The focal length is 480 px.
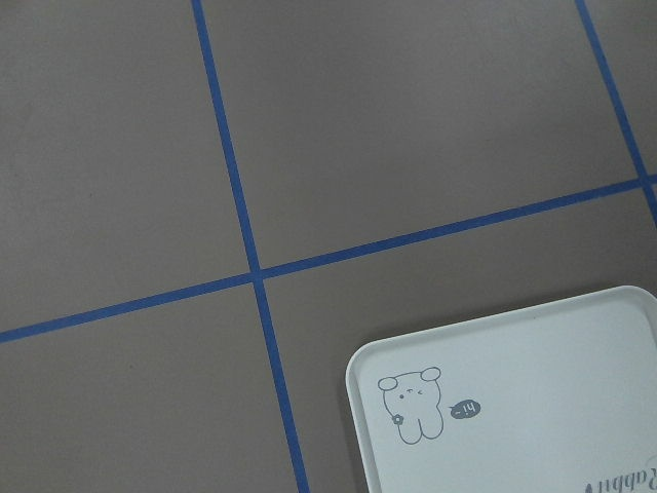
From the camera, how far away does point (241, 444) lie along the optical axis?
44.1cm

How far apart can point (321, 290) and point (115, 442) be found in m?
0.237

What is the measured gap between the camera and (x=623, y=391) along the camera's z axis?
1.454 ft

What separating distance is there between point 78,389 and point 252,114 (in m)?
0.316

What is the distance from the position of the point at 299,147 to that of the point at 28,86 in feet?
0.958

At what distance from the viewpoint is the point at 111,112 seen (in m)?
0.492

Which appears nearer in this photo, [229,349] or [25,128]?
[229,349]

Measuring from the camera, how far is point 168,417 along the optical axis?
0.445 m

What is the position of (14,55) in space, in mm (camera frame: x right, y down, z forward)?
(-333, -205, 502)

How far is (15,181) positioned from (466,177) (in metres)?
0.455

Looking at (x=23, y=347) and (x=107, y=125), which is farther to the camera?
(x=107, y=125)

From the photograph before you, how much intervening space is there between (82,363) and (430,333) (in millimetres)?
332

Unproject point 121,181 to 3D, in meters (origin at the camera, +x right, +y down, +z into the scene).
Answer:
(-0.209, -0.068, 0.481)

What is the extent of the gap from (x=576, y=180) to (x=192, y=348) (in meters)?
0.413

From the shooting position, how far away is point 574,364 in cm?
44.8

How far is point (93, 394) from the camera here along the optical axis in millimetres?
449

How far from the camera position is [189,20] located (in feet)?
1.667

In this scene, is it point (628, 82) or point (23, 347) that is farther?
point (628, 82)

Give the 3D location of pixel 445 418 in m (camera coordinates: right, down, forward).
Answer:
(0.107, 0.157, 0.442)

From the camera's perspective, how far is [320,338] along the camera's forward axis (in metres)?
0.456

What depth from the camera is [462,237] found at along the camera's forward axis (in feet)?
1.543
